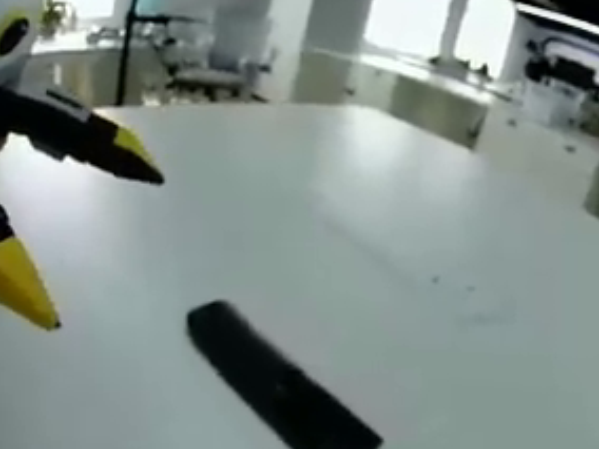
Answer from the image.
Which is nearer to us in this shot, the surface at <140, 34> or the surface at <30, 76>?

the surface at <30, 76>

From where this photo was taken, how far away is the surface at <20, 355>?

0.24 m

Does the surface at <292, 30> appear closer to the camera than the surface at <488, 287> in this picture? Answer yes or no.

no

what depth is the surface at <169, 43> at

2.18 m

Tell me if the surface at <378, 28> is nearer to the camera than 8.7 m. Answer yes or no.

yes

